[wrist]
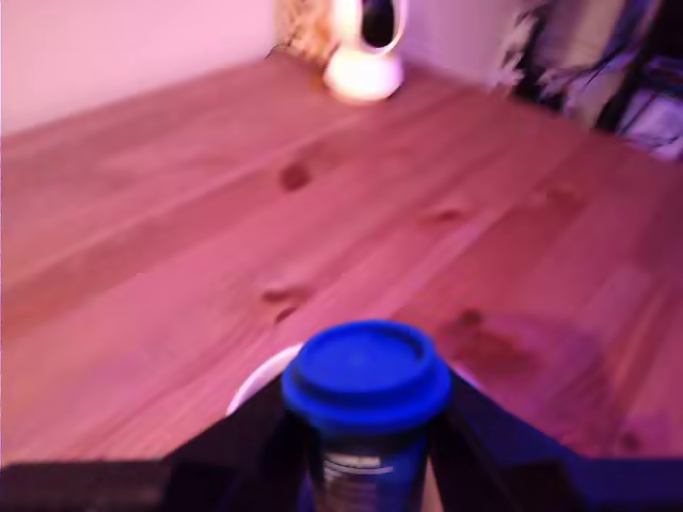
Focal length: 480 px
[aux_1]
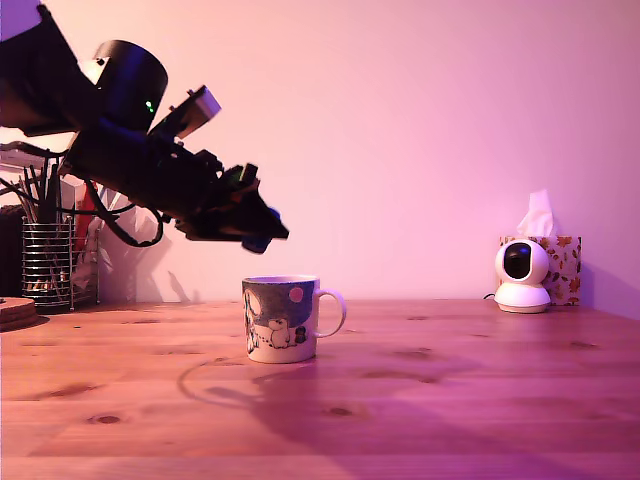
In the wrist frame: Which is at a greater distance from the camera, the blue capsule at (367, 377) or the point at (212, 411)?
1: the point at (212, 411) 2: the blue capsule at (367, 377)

1

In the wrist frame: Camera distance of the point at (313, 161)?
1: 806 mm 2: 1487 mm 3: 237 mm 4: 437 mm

4

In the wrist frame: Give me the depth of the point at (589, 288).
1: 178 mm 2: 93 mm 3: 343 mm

3

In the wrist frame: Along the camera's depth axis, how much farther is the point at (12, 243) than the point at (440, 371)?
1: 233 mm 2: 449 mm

1

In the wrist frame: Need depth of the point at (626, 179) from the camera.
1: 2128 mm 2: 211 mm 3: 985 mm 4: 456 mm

4

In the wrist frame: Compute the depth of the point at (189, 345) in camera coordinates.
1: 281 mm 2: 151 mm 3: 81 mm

1

